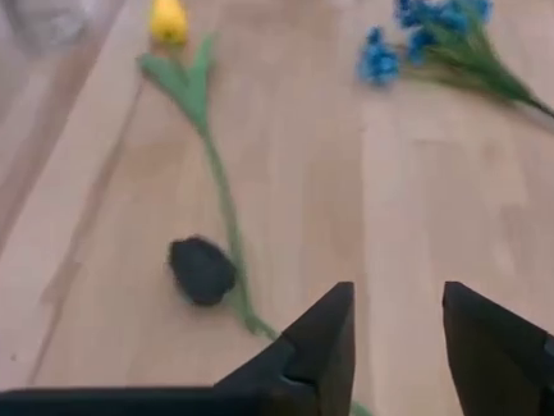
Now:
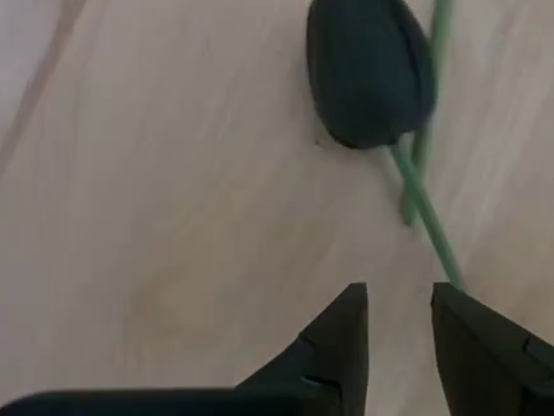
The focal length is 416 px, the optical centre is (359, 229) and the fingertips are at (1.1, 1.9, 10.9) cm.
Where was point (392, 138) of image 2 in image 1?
[222, 295]
